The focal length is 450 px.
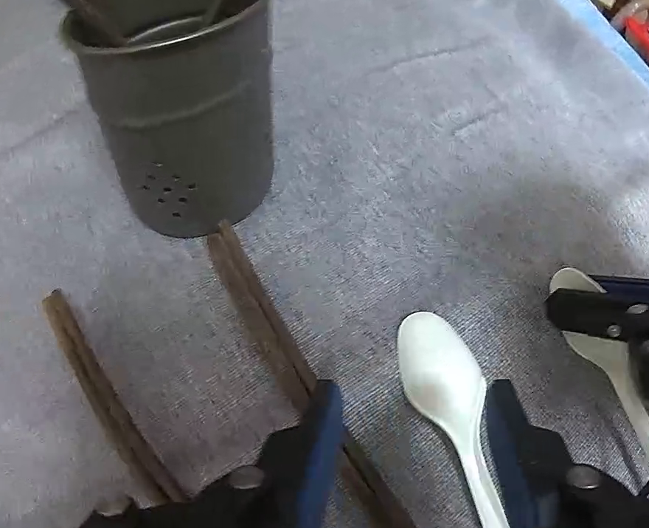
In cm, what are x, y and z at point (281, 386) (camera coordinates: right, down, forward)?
(-1.8, 4.9, 17.9)

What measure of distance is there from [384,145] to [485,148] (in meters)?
0.06

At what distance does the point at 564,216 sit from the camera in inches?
9.05

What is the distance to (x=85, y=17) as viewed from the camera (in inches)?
5.58

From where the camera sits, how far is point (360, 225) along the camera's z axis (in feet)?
0.73

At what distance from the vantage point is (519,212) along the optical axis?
9.04 inches

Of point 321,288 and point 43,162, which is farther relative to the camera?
point 43,162

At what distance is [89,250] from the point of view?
0.21 meters

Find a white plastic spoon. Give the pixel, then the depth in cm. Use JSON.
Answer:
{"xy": [448, 390], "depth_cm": 17.2}

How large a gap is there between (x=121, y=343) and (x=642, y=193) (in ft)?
1.03

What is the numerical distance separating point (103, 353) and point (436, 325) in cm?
14.9

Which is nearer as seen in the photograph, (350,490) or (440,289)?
(350,490)

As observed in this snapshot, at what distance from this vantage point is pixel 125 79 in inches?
5.18

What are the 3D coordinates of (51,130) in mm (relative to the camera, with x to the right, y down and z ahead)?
(-189, -89, 258)

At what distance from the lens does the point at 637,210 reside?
234 millimetres

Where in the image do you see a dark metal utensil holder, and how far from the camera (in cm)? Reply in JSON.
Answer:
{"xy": [178, 94], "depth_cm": 14.2}

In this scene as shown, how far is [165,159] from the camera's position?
0.16 metres

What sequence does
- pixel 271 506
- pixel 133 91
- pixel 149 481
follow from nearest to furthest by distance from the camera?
pixel 271 506
pixel 133 91
pixel 149 481

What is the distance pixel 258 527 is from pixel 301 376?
0.11m
